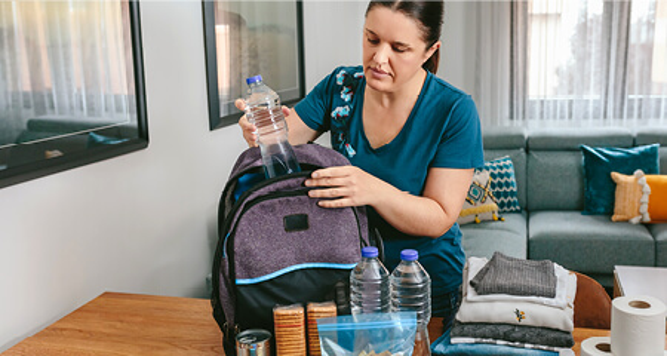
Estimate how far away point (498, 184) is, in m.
3.732
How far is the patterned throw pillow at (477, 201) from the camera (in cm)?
358.4
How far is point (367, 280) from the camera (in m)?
1.156
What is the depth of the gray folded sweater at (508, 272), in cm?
122.5
